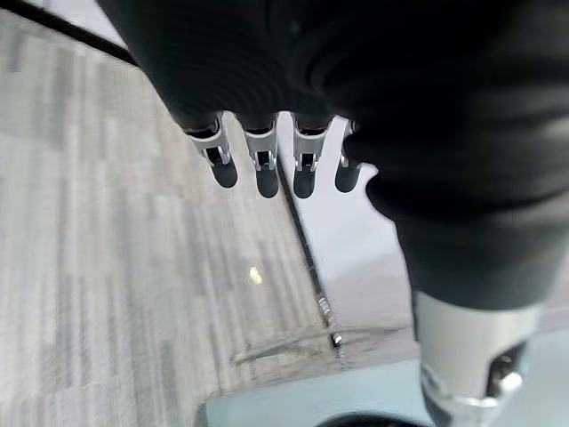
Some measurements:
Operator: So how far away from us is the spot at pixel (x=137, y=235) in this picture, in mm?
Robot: 664 millimeters
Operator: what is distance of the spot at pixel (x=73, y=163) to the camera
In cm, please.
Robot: 63.9 centimeters
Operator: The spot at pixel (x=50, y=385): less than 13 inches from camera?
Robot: Nope
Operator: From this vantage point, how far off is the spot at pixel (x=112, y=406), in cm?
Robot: 49.0 centimeters
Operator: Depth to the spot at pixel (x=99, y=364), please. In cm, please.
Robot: 50.4 centimeters
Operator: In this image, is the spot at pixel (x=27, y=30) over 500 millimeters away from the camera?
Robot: Yep
